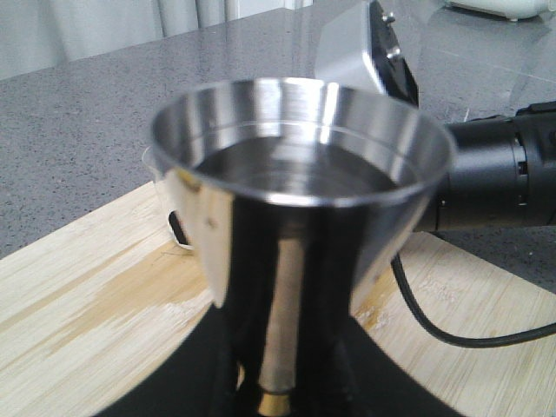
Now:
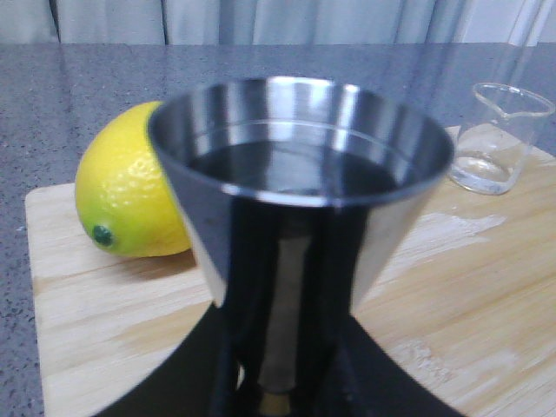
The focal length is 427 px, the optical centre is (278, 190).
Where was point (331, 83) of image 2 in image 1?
moved
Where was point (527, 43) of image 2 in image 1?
[304, 3]
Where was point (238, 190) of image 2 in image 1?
moved
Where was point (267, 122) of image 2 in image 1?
moved
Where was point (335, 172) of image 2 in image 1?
moved
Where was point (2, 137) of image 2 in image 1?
out of view
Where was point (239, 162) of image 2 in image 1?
moved
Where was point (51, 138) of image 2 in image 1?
out of view
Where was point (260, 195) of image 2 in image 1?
moved
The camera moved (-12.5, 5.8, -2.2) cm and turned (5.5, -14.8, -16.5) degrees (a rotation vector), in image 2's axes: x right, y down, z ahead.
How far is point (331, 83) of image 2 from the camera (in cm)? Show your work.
Match in image 1: it moved, so can't triangulate
Depth by eye ~ 9.3 cm
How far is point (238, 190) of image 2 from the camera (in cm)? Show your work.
Match in image 1: it moved, so can't triangulate
Depth by eye ~ 5.1 cm
